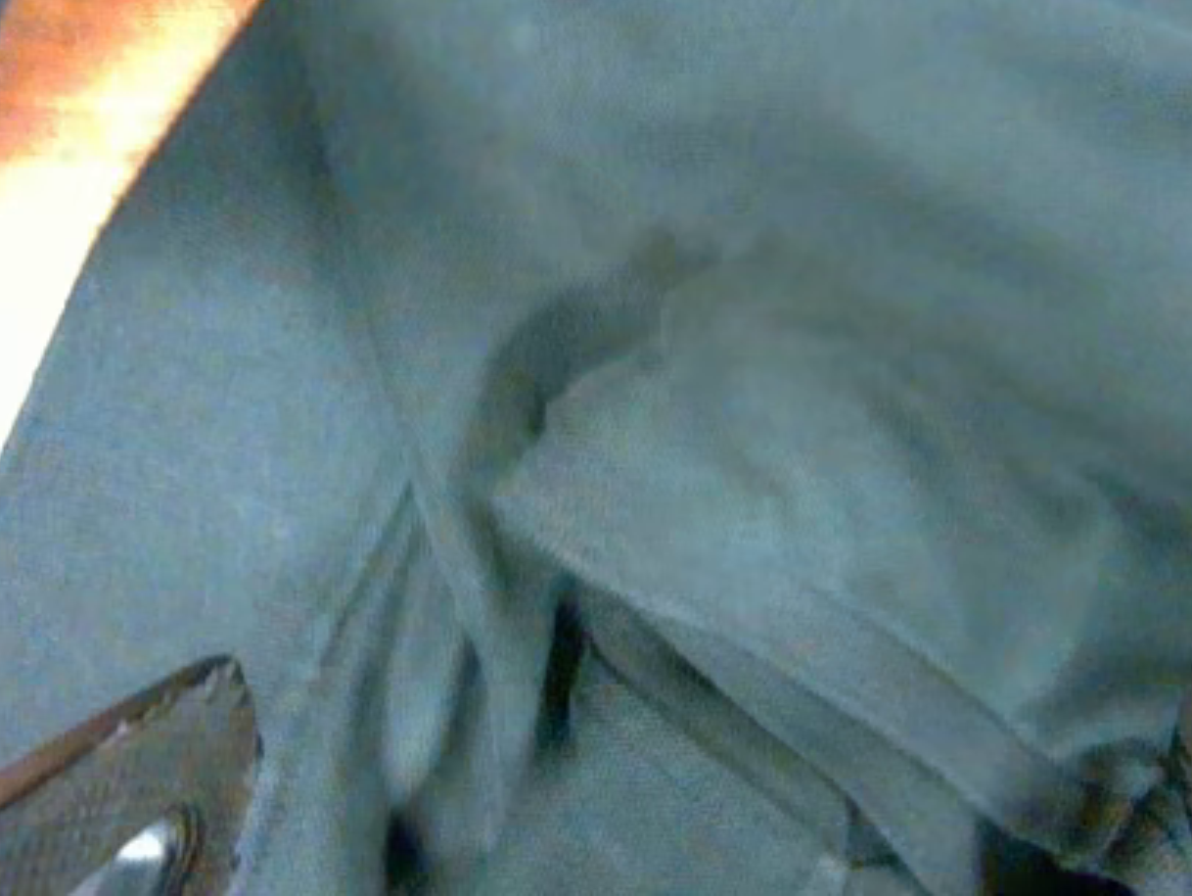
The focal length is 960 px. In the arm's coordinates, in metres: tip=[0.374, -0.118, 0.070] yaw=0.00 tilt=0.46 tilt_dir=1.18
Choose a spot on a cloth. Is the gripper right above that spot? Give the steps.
Cloth: at (870, 289)
Going straight down, the gripper lands at: (636, 542)
Offset right in the image: about 0.044 m
Offset up in the image: about 0.046 m
Image right, in the arm's axes = (cos(yaw), sin(yaw)) = (cos(0.00), sin(0.00)) = (1.000, 0.000)
Image up, in the arm's axes = (-sin(yaw), cos(yaw)) = (0.000, 1.000)
Move = offset right * image right + offset up * image up = 0.044 * (1.000, 0.000) + 0.046 * (0.000, 1.000) = (0.044, 0.046) m
Target = tip + move = (0.374, -0.118) + (0.044, 0.046) = (0.418, -0.072) m
Length of the move = sqrt(0.044^2 + 0.046^2) = 0.064 m
Lined up (within 0.02 m)? 0.064 >= 0.02, so no
